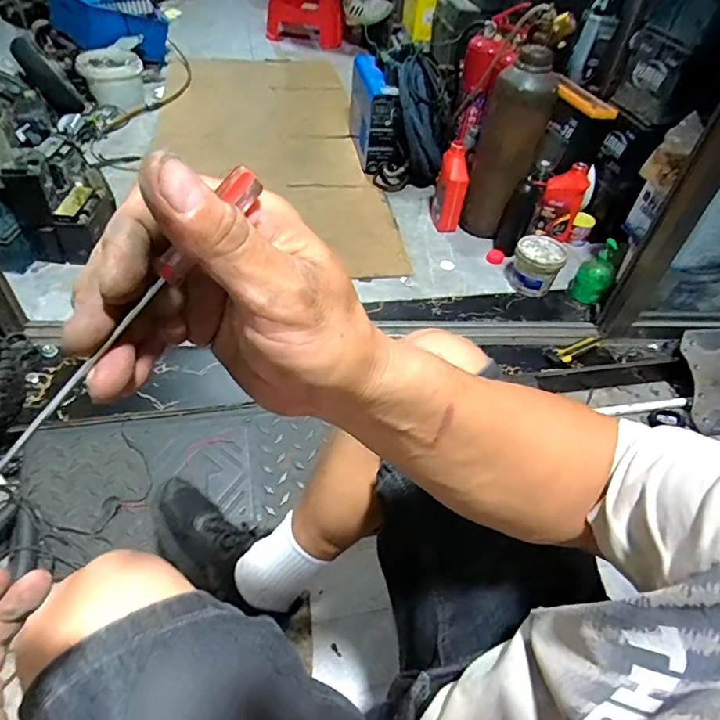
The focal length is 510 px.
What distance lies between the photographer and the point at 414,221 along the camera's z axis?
147.4 cm

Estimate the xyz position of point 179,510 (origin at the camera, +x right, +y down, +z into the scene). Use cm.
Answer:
(-26.2, 21.9, 73.6)

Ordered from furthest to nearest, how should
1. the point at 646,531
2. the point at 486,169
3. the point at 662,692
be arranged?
1. the point at 486,169
2. the point at 646,531
3. the point at 662,692

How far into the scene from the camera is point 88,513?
0.85m

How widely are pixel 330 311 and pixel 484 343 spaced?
997mm

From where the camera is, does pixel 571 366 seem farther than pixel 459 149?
No

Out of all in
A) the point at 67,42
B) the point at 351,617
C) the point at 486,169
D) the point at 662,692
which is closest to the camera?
the point at 662,692

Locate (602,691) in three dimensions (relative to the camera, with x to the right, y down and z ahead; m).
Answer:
(0.143, 0.196, 0.300)

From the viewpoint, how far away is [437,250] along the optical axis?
4.563ft

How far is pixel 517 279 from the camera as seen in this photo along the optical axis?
1.28 meters

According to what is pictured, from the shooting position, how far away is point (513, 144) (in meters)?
1.26

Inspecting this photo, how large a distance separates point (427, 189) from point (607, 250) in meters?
0.59

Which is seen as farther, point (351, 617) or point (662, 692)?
point (351, 617)

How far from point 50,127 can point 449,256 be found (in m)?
1.24

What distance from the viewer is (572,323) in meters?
1.22

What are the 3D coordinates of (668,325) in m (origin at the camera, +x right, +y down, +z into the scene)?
(0.724, -0.082, 1.188)

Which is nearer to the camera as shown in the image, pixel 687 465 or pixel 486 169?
pixel 687 465

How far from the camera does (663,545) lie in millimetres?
292

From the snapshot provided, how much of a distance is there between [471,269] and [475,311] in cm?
17.0

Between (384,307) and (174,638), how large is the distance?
0.95 metres

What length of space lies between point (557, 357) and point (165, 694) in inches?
39.83

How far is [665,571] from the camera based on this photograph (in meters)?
0.28

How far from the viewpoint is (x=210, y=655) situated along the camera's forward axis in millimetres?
346
